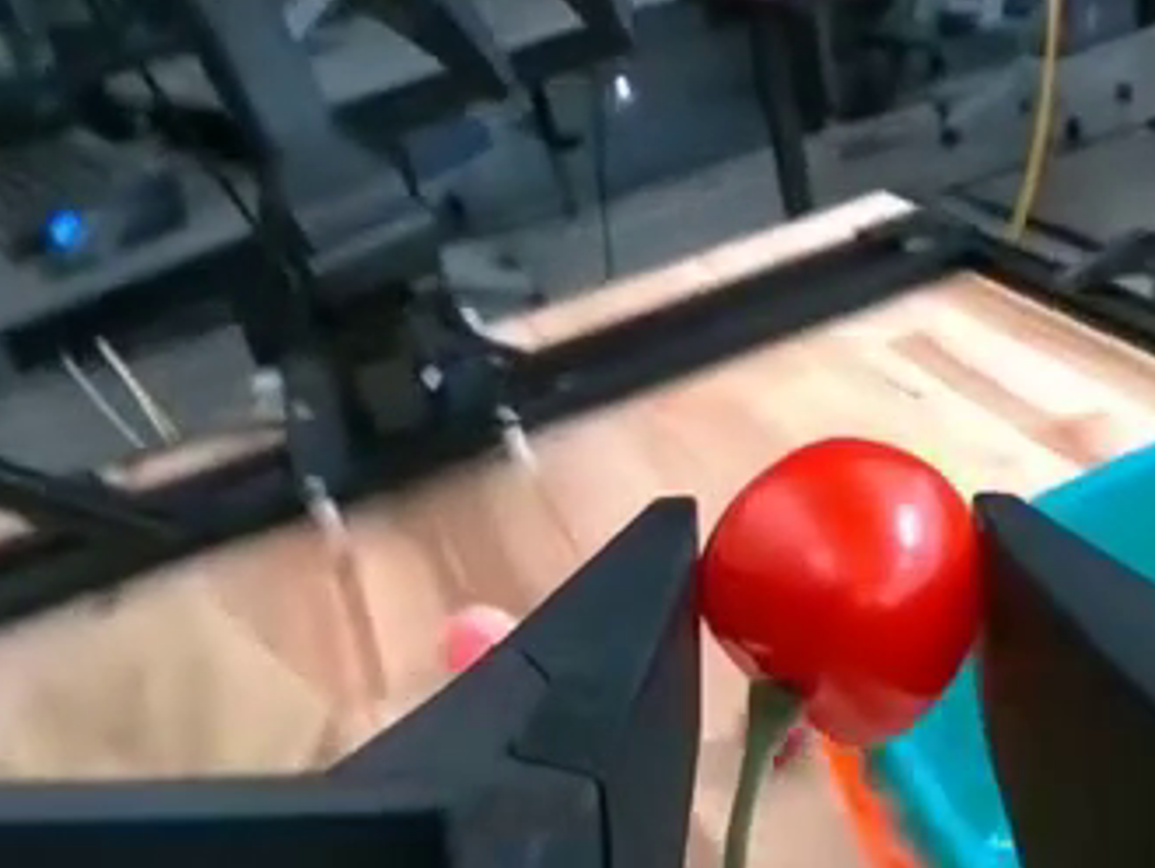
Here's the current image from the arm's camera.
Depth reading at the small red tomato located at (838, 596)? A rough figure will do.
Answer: approximately 9 centimetres
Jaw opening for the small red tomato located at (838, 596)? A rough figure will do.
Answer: approximately 2 centimetres
